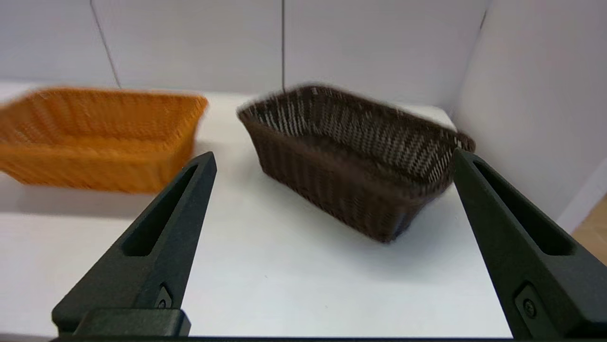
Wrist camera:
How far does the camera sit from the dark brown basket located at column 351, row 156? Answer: Somewhere near 19.7 in.
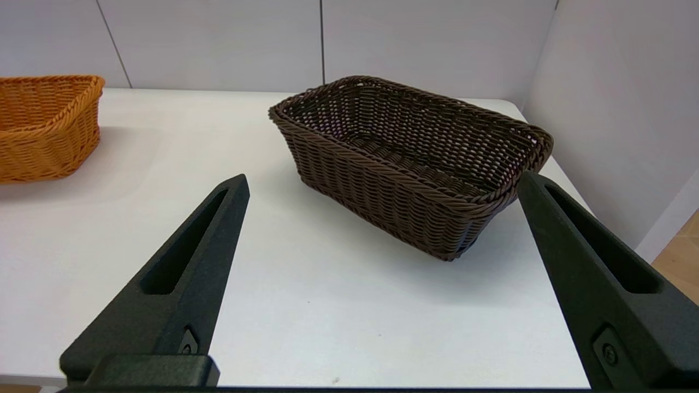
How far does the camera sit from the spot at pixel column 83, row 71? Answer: Somewhere near 27.1 in.
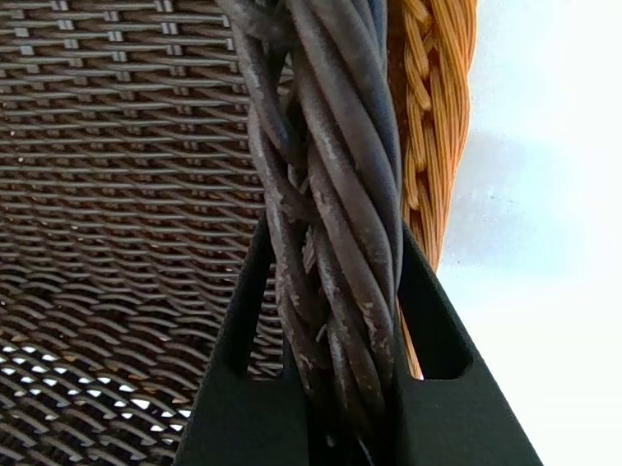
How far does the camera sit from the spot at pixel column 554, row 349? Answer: Somewhere near 11.1 in.
